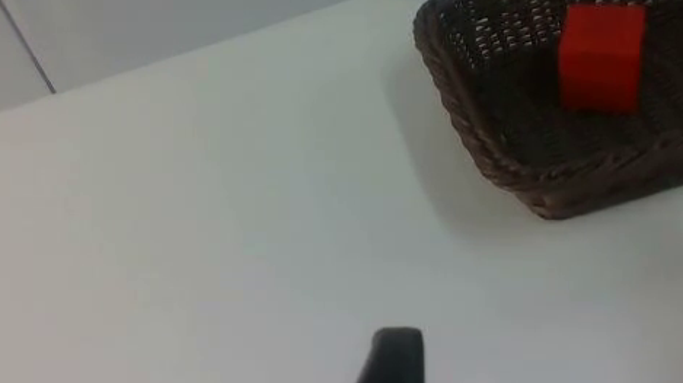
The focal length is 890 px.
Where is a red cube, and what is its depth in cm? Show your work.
Position in the image: (602, 57)
Edge pixels: (595, 109), (604, 5)
Apparent size = √((604 − 595)² + (109 − 5)²) = 104 px
True size ≈ 6.8 cm
Depth = focal length × true size / apparent size = 890 × 6.8 / 104 = 58.2 cm
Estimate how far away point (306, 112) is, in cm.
65.9
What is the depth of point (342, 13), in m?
0.733
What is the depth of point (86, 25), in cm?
67.9
